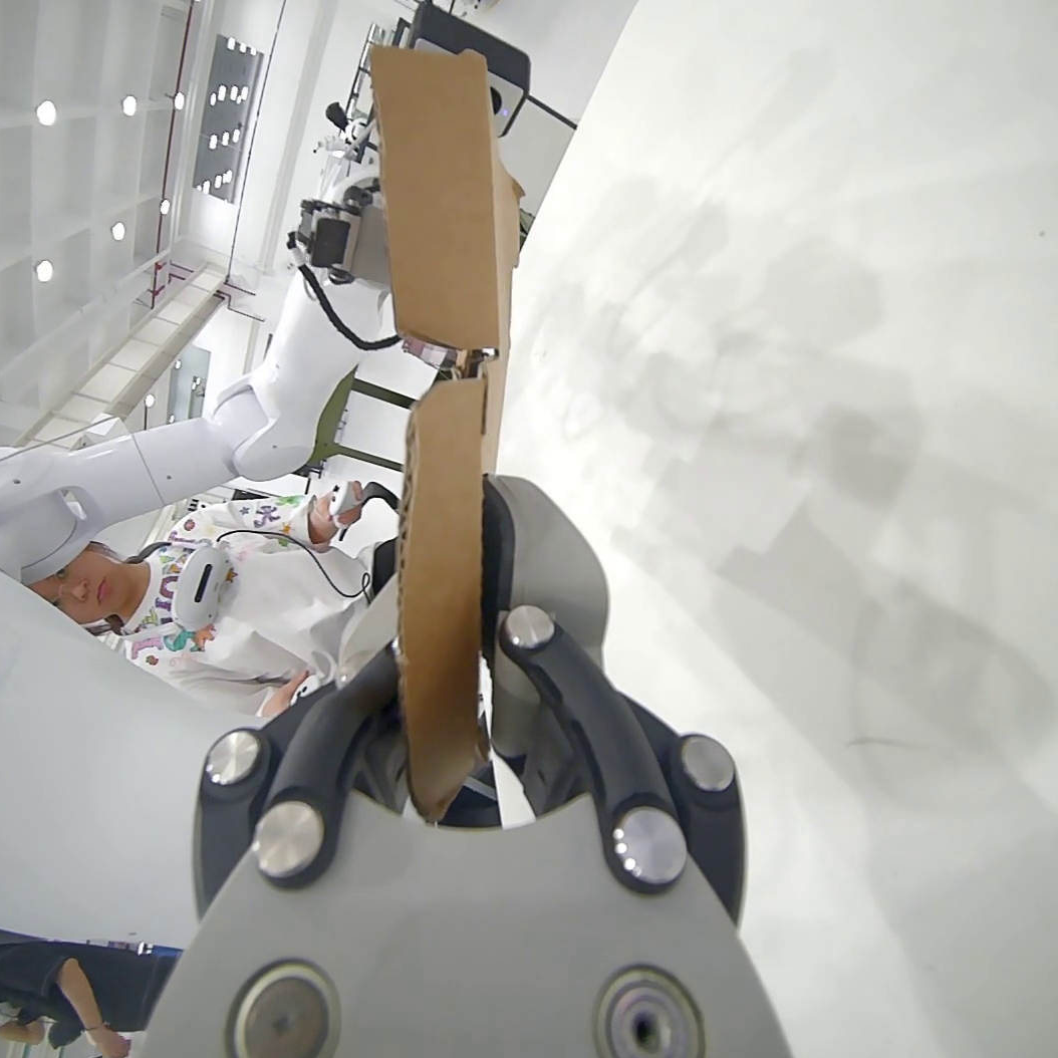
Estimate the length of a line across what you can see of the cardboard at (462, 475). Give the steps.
Actual size ≈ 12.9 cm
Edge pixels: (442, 53), (476, 766)
Size in pixels = √((476 − 442)² + (766 − 53)²) = 714 px
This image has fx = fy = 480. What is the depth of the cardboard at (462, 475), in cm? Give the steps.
Distance from the camera = focal length × actual size / size in pixels = 480 × 12.9 / 714 = 8.7 cm
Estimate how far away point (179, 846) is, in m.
0.36
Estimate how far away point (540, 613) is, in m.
0.09
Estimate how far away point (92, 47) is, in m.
3.58
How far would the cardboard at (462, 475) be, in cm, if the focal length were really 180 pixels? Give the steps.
Distance from the camera = focal length × actual size / size in pixels = 180 × 12.9 / 714 = 3.3 cm
